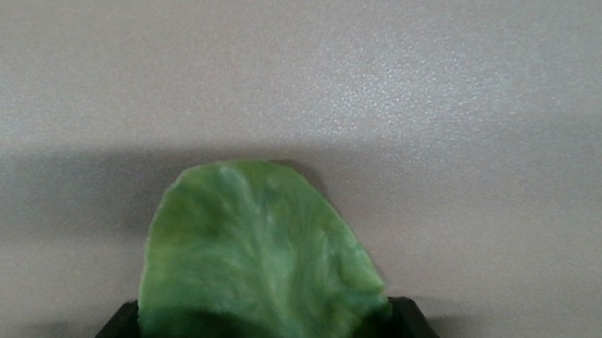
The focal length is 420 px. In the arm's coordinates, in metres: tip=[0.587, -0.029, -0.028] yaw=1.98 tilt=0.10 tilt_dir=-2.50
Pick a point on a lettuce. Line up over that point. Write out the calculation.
Lettuce: at (265, 308)
Going straight down, the gripper lands at: (272, 305)
Offset right in the picture: about 0.001 m
Offset up in the picture: about 0.014 m
Picture right, in the arm's axes = (cos(yaw), sin(yaw)) = (cos(1.98), sin(1.98)) = (-0.398, 0.917)
Picture up, in the arm's axes = (-sin(yaw), cos(yaw)) = (-0.917, -0.398)
Move = offset right * picture right + offset up * picture up = 0.001 * (-0.398, 0.917) + 0.014 * (-0.917, -0.398) = (-0.013, -0.005) m
Target = tip + move = (0.587, -0.029) + (-0.013, -0.005) = (0.574, -0.034) m
Distance to move = sqrt((-0.013)^2 + (-0.005)^2) = 0.014 m
Lined up already (within 0.02 m)? 0.014 < 0.02, so yes
